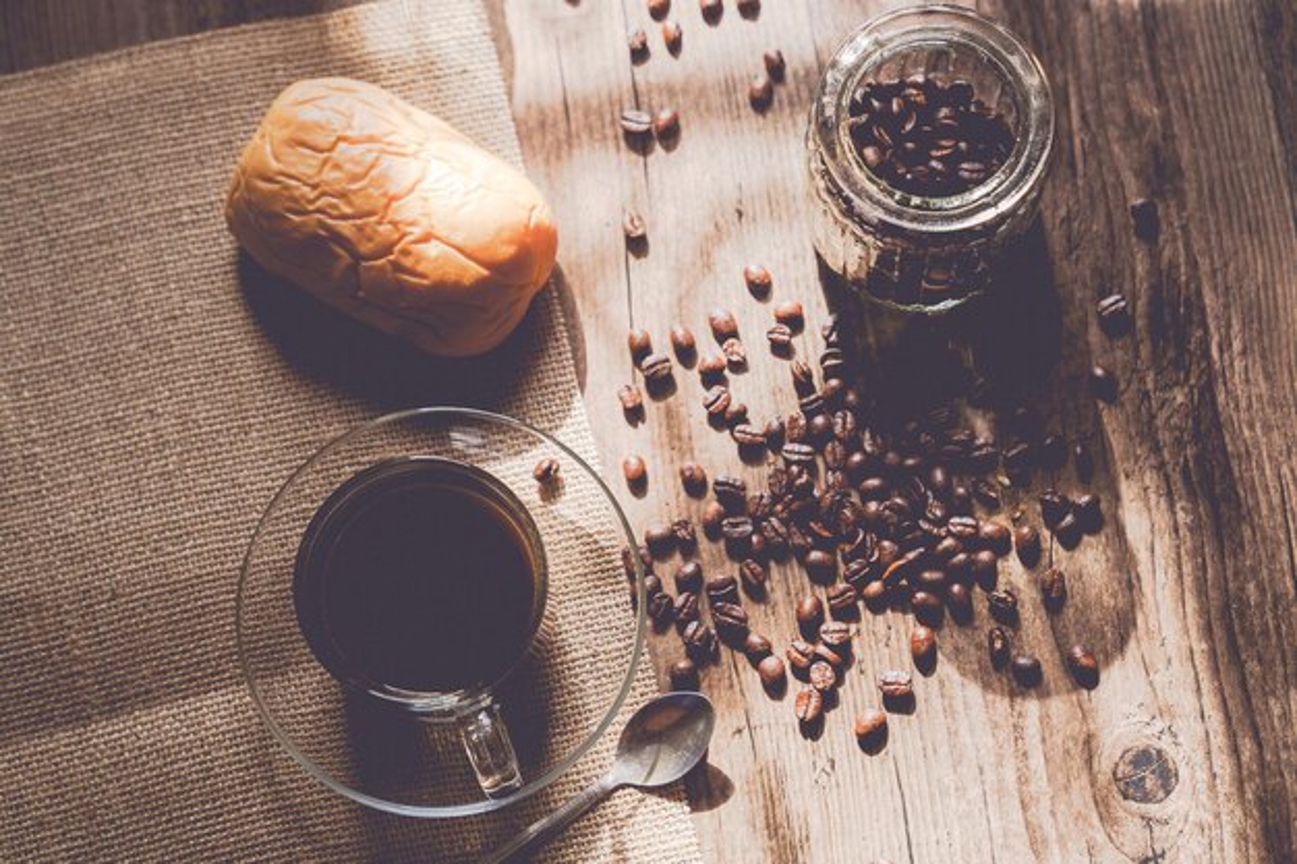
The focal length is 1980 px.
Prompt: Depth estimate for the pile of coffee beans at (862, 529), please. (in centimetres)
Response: About 70.5 centimetres.

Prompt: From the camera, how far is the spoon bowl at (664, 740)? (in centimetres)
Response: About 68.8 centimetres.

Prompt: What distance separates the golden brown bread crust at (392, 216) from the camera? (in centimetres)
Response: About 67.6 centimetres.

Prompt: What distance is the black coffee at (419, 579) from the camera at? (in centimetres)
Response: About 63.6 centimetres.

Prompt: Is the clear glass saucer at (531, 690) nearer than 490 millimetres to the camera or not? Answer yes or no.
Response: No.

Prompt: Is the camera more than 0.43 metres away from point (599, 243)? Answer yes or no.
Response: Yes.

